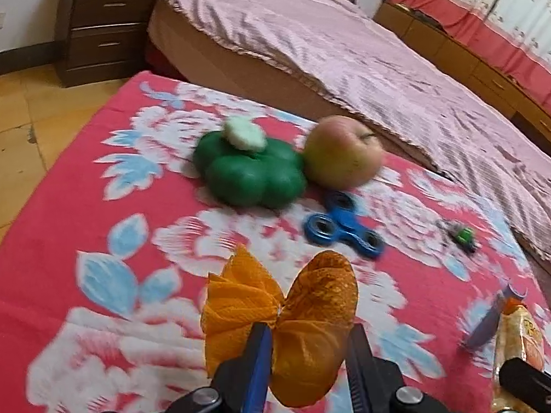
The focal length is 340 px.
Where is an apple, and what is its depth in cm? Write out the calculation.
Pixel: (344, 153)
Edge pixels: (307, 134), (374, 176)
Size in the image = √((374 - 307)² + (176 - 134)²) = 79 px
Real size ≈ 6.8 cm
Depth = focal length × real size / size in the image = 340 × 6.8 / 79 = 29.3 cm
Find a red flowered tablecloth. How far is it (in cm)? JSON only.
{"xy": [59, 279], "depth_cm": 15.0}
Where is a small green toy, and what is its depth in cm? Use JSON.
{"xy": [461, 235], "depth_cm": 35.2}
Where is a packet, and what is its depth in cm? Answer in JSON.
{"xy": [522, 339], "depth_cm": 17.2}
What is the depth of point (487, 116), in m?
1.505
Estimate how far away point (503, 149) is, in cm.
105.7
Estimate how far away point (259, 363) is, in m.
0.091
